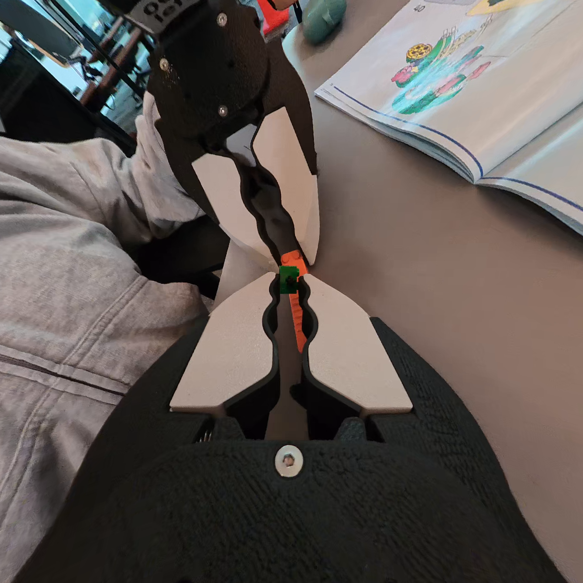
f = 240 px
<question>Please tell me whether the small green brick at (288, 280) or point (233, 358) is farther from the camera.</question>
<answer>The small green brick at (288, 280).</answer>
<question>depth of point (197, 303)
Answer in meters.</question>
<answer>0.313 meters.</answer>
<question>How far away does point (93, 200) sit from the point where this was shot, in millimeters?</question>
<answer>287 millimeters.</answer>
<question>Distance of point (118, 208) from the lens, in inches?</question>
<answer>12.3 inches.</answer>
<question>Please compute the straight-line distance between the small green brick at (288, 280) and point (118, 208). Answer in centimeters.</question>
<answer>29.9 centimeters.</answer>
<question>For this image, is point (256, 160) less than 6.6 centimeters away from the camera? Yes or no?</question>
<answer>No.</answer>
